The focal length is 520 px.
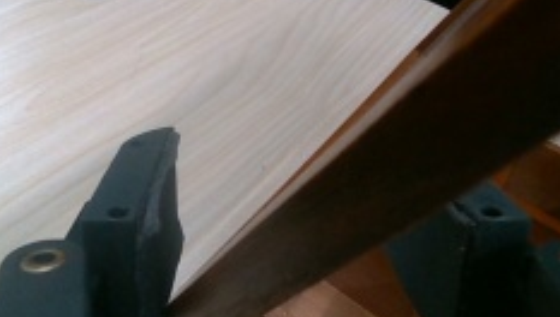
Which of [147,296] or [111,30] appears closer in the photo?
[147,296]

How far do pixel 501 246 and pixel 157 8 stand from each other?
1.248 ft

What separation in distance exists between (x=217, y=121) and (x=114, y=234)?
0.26 m

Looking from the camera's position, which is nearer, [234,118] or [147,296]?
[147,296]

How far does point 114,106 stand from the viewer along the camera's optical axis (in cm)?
31.3

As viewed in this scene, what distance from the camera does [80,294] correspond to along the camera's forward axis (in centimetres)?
6.0

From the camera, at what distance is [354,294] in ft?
0.85

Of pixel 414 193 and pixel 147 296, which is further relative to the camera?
pixel 147 296

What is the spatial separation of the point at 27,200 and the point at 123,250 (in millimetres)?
208

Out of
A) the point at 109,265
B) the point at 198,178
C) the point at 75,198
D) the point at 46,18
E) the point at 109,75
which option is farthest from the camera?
the point at 46,18

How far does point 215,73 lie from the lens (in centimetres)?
36.4

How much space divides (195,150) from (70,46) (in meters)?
0.12

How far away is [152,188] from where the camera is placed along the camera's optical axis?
81 millimetres

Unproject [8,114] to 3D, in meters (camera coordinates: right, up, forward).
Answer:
(-0.158, 0.026, 0.286)

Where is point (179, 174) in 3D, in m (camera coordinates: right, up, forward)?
(-0.057, -0.009, 0.289)

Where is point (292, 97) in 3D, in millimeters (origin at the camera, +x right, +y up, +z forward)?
(7, 43, 366)

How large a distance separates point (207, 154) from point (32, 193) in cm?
10.0

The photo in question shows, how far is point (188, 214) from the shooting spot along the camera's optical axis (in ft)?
0.89

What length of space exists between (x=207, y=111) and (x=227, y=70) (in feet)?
0.16

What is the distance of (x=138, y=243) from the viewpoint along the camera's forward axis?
0.07m

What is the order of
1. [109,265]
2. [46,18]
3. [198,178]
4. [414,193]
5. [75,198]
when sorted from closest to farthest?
[414,193] → [109,265] → [75,198] → [198,178] → [46,18]

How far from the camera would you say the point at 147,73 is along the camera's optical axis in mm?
345

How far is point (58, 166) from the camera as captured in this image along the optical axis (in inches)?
10.65
